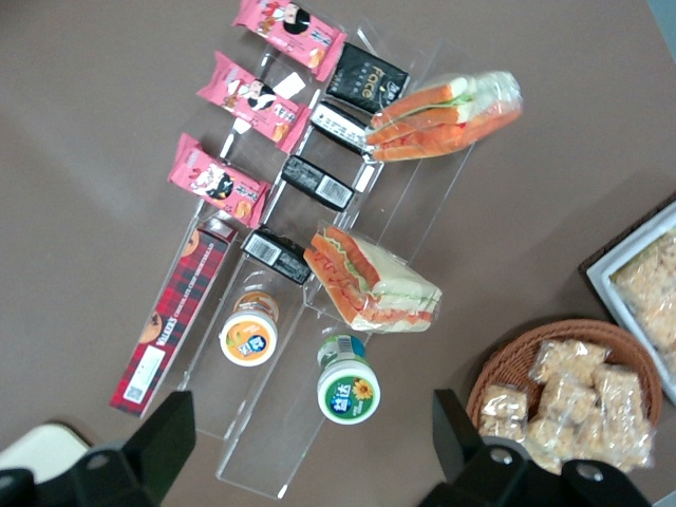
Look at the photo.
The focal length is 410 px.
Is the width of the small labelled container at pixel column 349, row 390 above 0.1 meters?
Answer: no
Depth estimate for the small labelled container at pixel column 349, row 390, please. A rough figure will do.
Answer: 0.35 meters
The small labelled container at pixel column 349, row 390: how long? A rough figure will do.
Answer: 0.09 meters
